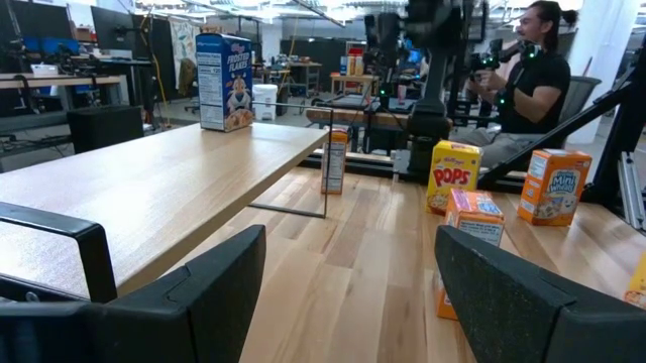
Is the orange box located at [474, 215] more or less of a hazard to an arm working on the left side of the view than to one on the right? Answer in JSON. Answer: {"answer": "less"}
Suppose a robot must pull the blue cereal box located at [223, 54], not push it, so it lines up with the image centre. Which side of the blue cereal box located at [223, 54] should the gripper hold, left or right? Answer in JSON. Answer: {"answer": "right"}
